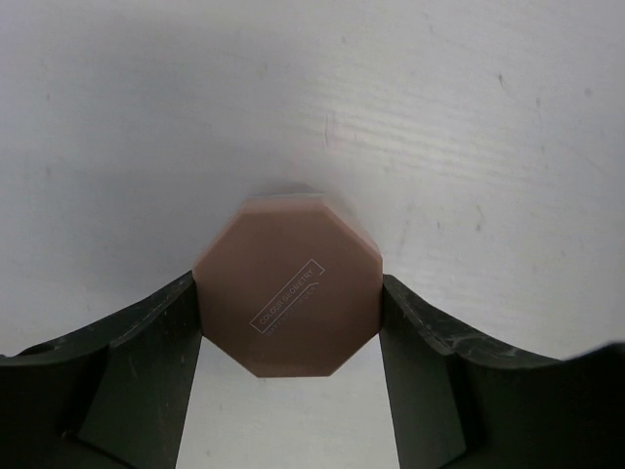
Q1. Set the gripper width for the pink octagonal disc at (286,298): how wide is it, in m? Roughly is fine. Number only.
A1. 0.06

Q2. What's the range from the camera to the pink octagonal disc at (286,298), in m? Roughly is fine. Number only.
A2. 0.12

